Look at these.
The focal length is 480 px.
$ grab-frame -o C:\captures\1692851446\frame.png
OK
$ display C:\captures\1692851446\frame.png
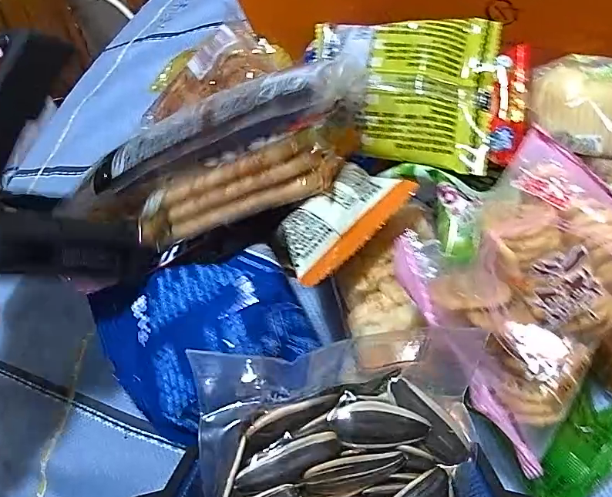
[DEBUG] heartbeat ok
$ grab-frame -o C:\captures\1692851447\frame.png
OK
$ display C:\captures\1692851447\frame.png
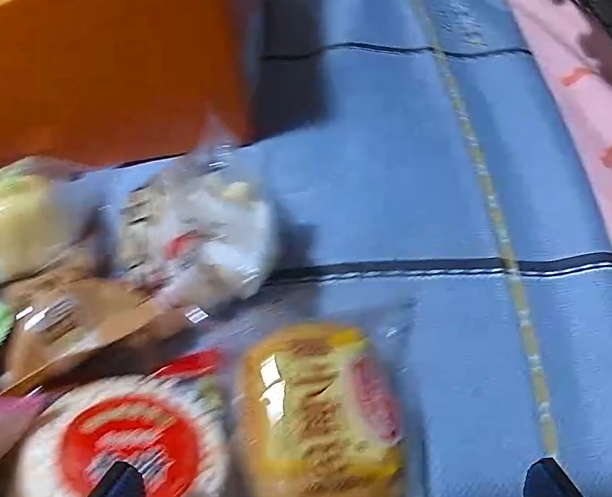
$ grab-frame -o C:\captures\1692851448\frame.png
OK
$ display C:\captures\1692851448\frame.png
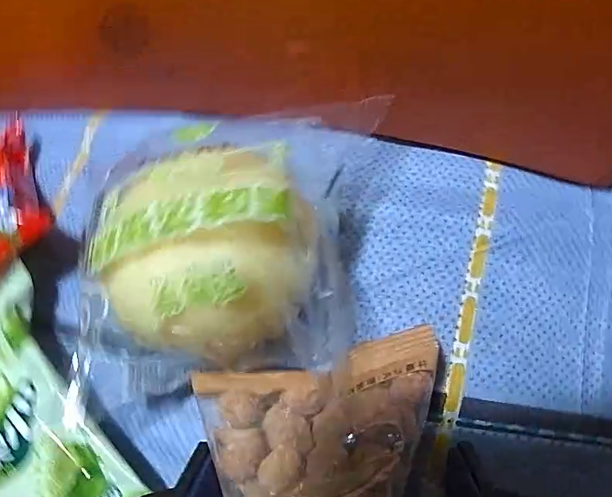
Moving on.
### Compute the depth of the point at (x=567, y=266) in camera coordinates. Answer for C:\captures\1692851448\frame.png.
About 13 cm

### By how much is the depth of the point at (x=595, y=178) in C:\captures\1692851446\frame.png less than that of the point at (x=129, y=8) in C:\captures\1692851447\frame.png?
3 cm

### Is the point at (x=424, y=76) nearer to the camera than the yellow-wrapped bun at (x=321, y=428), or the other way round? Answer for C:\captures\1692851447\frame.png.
The yellow-wrapped bun at (x=321, y=428)

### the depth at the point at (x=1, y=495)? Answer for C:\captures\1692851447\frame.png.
About 12 cm

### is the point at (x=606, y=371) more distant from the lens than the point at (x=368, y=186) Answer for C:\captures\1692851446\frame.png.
No

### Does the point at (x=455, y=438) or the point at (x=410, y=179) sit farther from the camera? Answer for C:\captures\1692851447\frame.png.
The point at (x=410, y=179)

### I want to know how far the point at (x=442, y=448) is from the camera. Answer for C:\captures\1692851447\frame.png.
About 16 cm

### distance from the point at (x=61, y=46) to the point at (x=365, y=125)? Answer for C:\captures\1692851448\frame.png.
About 12 cm

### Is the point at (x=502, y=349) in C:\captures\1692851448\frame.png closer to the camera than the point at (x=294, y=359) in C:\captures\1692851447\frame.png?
Yes

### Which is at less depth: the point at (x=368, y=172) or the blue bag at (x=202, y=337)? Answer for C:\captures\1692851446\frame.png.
The blue bag at (x=202, y=337)

